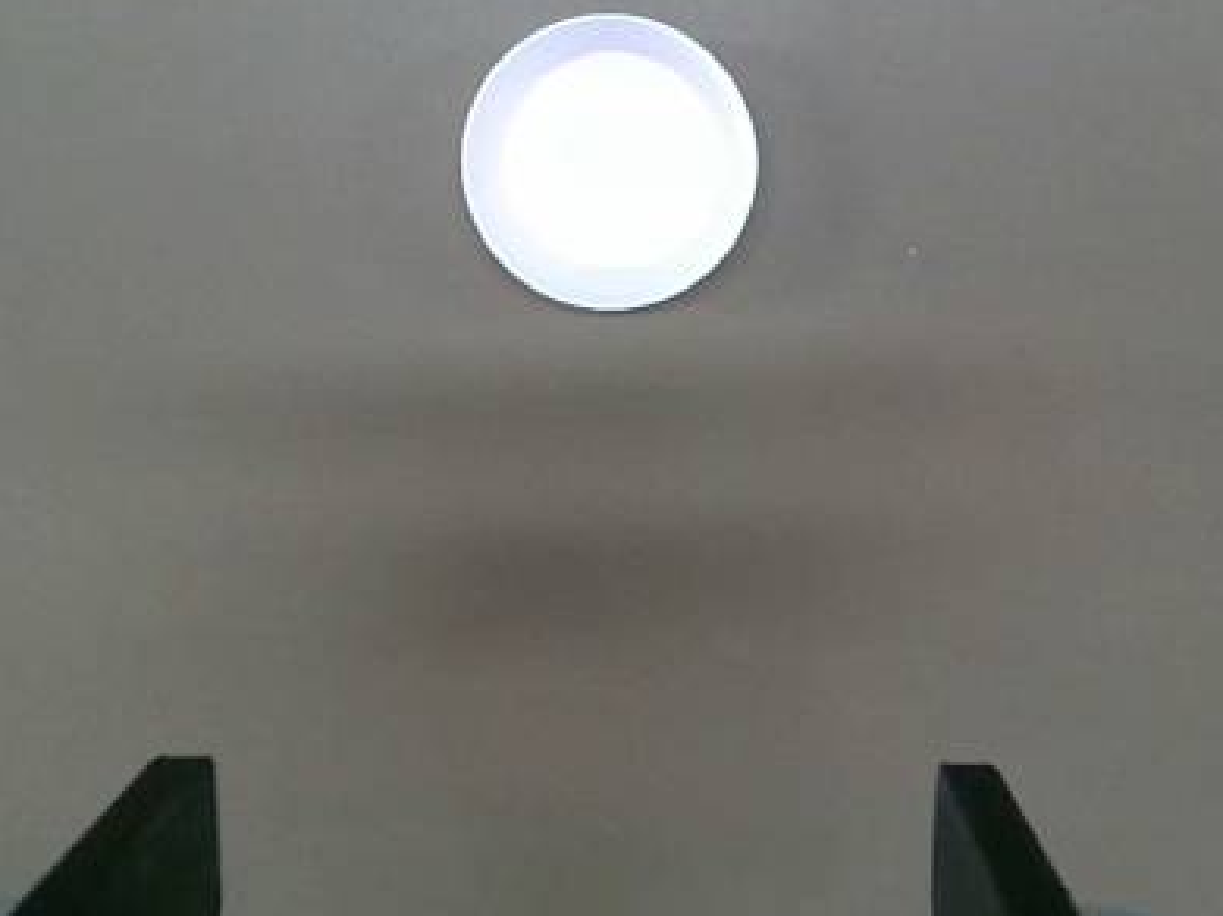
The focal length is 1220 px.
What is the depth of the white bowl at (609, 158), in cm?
52.5
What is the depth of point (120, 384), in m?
0.552
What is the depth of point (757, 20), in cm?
52.6
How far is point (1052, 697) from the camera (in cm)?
58.7
